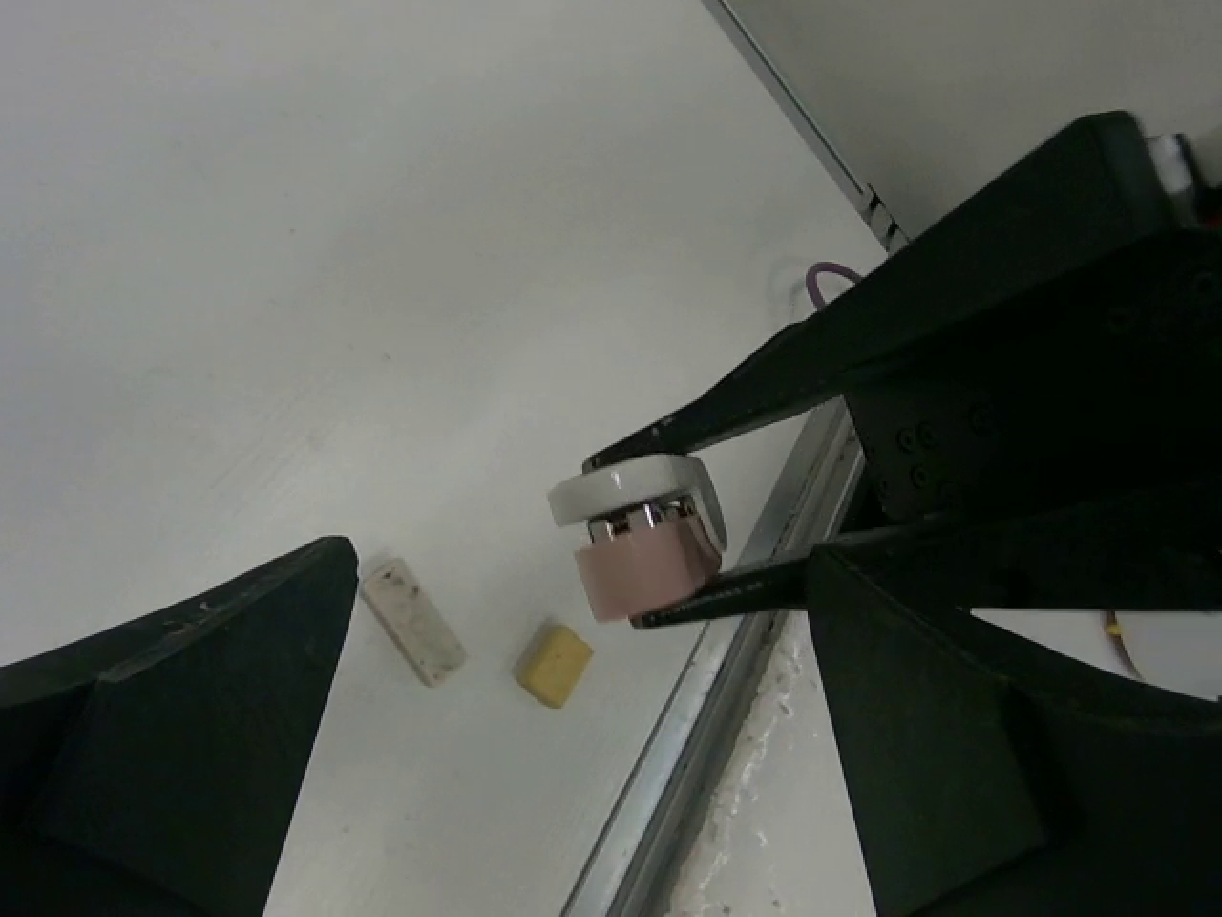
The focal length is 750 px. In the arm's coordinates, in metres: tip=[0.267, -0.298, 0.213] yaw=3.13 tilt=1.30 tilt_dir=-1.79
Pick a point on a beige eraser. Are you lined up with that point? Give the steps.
Beige eraser: at (548, 673)
Going straight down, the gripper lands at: (575, 555)
Error right in the image ~ 0.103 m (measured parallel to the ground, though from here the point appears left of the landing spot)
Error up in the image ~ -0.006 m
Image right, in the arm's axes = (cos(yaw), sin(yaw)) = (cos(3.13), sin(3.13)) = (-1.000, 0.012)
Image up, in the arm's axes = (-sin(yaw), cos(yaw)) = (-0.012, -1.000)
Move = error right * image right + error up * image up = 0.103 * (-1.000, 0.012) + (-0.006) * (-0.012, -1.000) = (-0.103, 0.007) m
New position = tip + move = (0.267, -0.298) + (-0.103, 0.007) = (0.164, -0.291) m
Length of the move = sqrt((-0.103)**2 + 0.007**2) = 0.103 m
Lined up (within 0.02 m)? 0.103 >= 0.02, so no
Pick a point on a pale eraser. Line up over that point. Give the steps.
Pale eraser: at (405, 610)
Going straight down, the gripper lands at: (575, 555)
Error right in the image ~ 0.033 m (measured parallel to the ground, though from here the point appears left of the landing spot)
Error up in the image ~ 0.015 m (measured parallel to the ground, though from here the point appears below the landing spot)
Image right, in the arm's axes = (cos(yaw), sin(yaw)) = (cos(3.13), sin(3.13)) = (-1.000, 0.012)
Image up, in the arm's axes = (-sin(yaw), cos(yaw)) = (-0.012, -1.000)
Move = error right * image right + error up * image up = 0.033 * (-1.000, 0.012) + 0.015 * (-0.012, -1.000) = (-0.033, -0.015) m
New position = tip + move = (0.267, -0.298) + (-0.033, -0.015) = (0.234, -0.313) m
Length of the move = sqrt((-0.033)**2 + (-0.015)**2) = 0.036 m
Already lined up (within 0.02 m)? 0.036 >= 0.02, so no
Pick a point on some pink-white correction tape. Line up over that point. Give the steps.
Pink-white correction tape: at (652, 511)
Going straight down, the gripper lands at: (575, 555)
Error right in the image ~ 0.010 m
Error up in the image ~ 0.008 m
Image right, in the arm's axes = (cos(yaw), sin(yaw)) = (cos(3.13), sin(3.13)) = (-1.000, 0.012)
Image up, in the arm's axes = (-sin(yaw), cos(yaw)) = (-0.012, -1.000)
Move = error right * image right + error up * image up = 0.010 * (-1.000, 0.012) + 0.008 * (-0.012, -1.000) = (-0.010, -0.008) m
New position = tip + move = (0.267, -0.298) + (-0.010, -0.008) = (0.257, -0.306) m
Length of the move = sqrt((-0.010)**2 + (-0.008)**2) = 0.013 m
Already lined up (within 0.02 m)? 0.013 < 0.02, so yes
